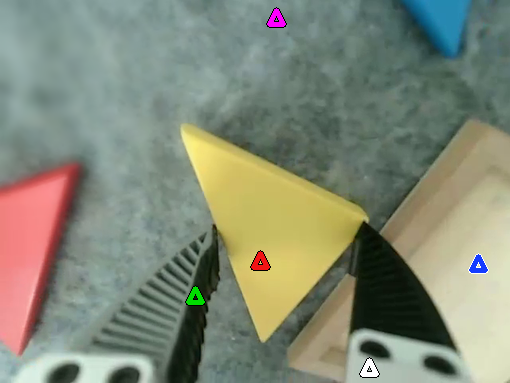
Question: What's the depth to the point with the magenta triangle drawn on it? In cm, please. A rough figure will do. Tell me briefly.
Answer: 10 centimeters, roughly.

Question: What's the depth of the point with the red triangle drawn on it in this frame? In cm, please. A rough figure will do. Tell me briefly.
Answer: 13 centimeters.

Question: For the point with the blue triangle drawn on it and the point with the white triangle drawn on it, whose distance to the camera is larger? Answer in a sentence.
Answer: Farther: the point with the blue triangle drawn on it

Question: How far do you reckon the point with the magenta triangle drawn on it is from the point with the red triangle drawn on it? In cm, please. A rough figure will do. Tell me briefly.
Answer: Roughly 8 centimeters in a straight line.

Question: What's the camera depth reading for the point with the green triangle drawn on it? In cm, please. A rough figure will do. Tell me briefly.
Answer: About 10 centimeters.

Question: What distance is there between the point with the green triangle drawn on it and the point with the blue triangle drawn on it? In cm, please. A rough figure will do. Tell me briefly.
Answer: Looks like 11 centimeters.

